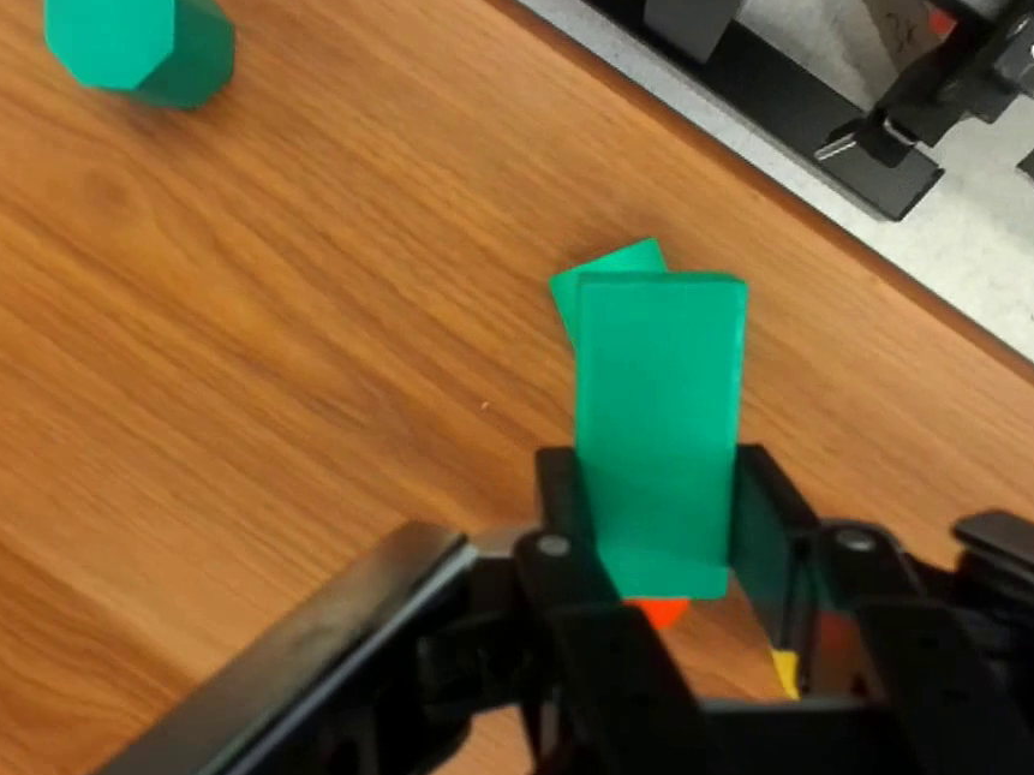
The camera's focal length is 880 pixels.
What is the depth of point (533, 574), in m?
0.118
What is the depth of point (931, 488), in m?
0.292
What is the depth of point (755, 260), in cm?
28.5
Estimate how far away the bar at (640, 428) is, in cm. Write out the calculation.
Real size ≈ 3.0 cm
Endpoints: (574, 424), (738, 434)
Apparent size = √((738 - 574)² + (434 - 424)²) = 164 px
Distance = focal length × real size / apparent size = 880 × 3.0 / 164 = 16.1 cm
